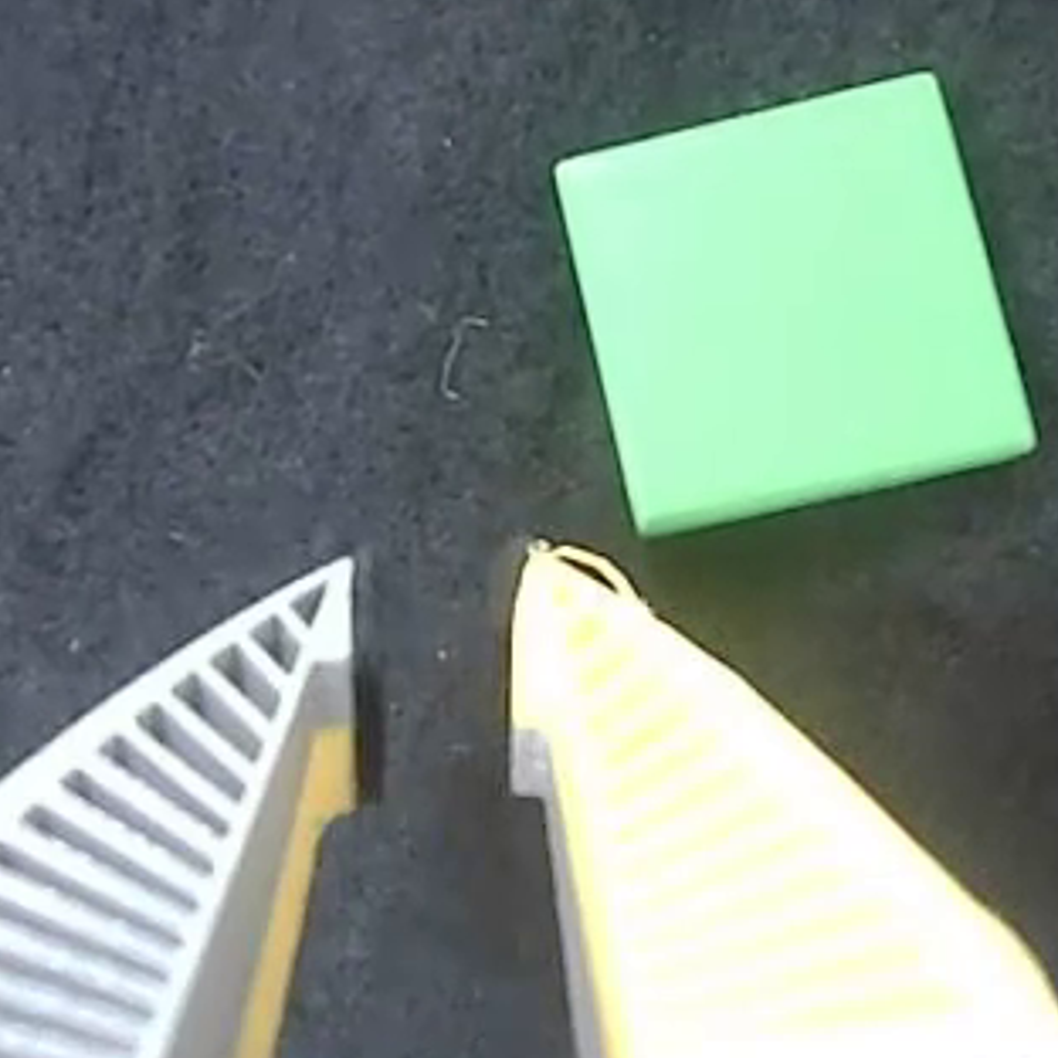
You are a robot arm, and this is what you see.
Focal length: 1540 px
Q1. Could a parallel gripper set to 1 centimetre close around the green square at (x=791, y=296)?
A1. No.

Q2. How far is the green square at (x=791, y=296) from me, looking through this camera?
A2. 5.3 inches.

